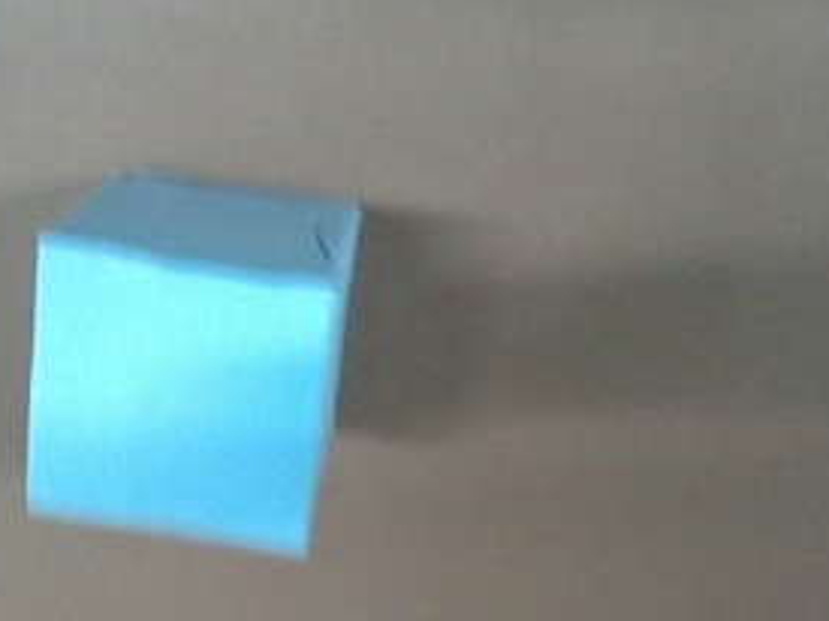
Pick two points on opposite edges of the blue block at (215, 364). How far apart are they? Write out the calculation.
Actual size ≈ 5.9 cm
Opposite edges: (30, 340), (338, 381)
Size in the image = √((338 - 30)² + (381 - 340)²) = 311 px
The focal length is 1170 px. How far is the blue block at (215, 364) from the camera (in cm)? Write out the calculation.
Distance from the camera = focal length · actual size / size in the image = 1170 · 5.9 / 311 = 22.2 cm
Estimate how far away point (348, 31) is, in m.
0.256
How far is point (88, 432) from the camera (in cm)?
22.8
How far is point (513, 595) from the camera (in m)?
0.300
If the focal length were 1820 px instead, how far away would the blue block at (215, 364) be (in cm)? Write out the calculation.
Distance from the camera = focal length · actual size / size in the image = 1820 · 5.9 / 311 = 34.5 cm
